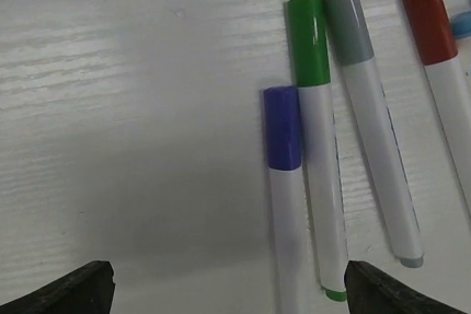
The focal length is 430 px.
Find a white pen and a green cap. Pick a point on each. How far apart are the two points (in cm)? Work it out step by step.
White pen: pixel (353, 45), depth ≈ 15.3 cm
Green cap: pixel (306, 15), depth ≈ 14.8 cm
Gap across the image ≈ 1.9 cm
Depth gap = 15.3 − 14.8 = 0.5 cm
Total distance = √(gap across the image² + depth gap²) = √(1.9² + 0.5²) = 2.0 cm
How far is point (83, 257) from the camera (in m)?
0.17
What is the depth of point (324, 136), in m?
0.16
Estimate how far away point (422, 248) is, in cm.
18.6
